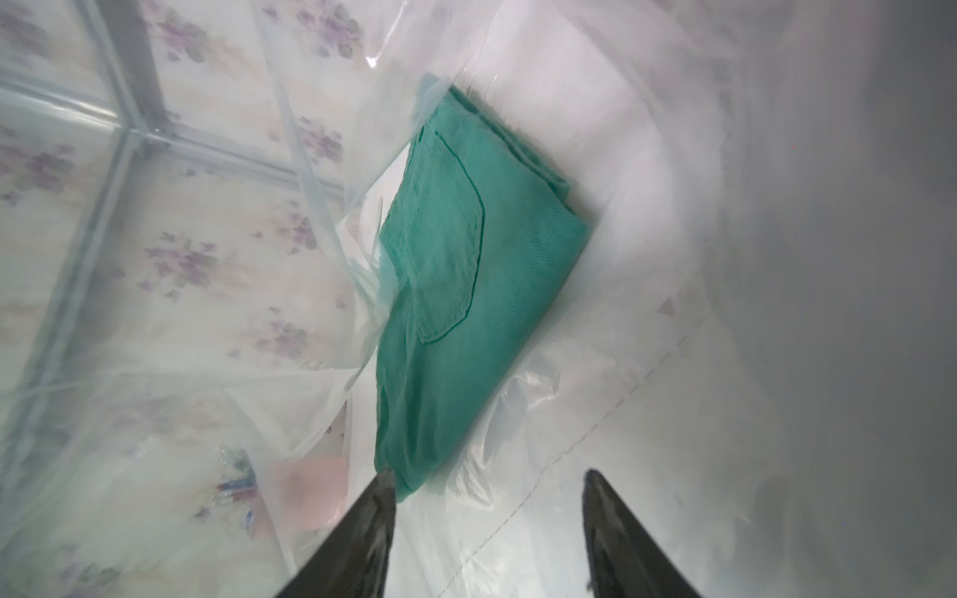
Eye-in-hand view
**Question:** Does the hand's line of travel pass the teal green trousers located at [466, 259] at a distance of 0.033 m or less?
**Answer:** yes

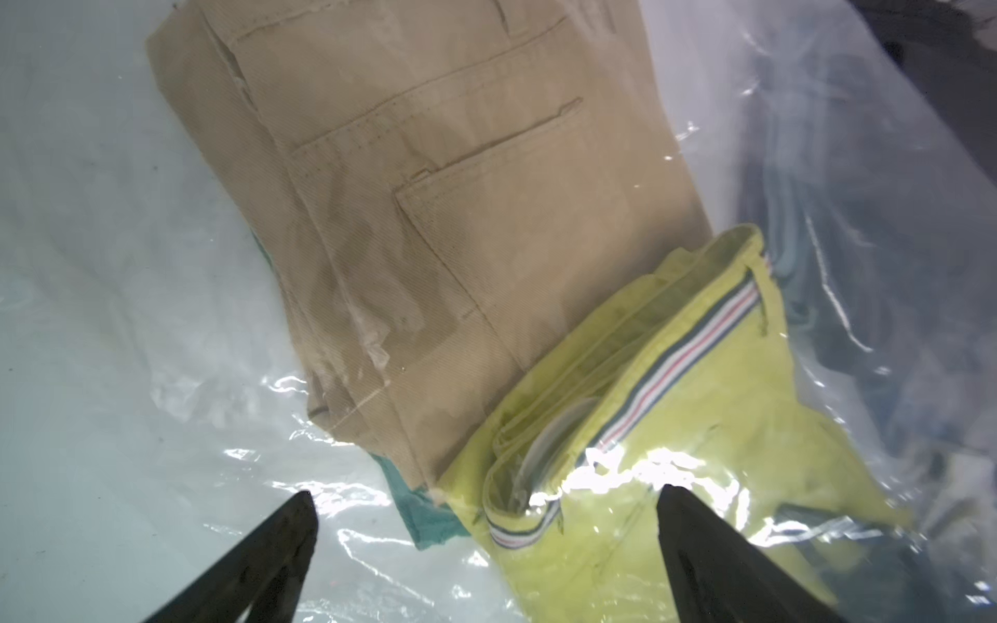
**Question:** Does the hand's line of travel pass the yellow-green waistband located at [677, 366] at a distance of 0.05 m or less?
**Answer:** no

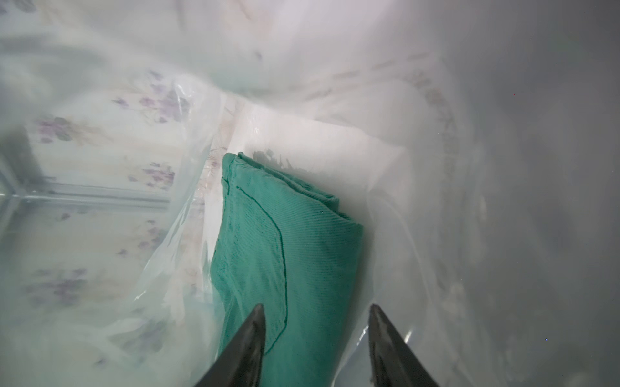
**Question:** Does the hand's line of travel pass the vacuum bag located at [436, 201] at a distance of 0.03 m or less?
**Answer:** no

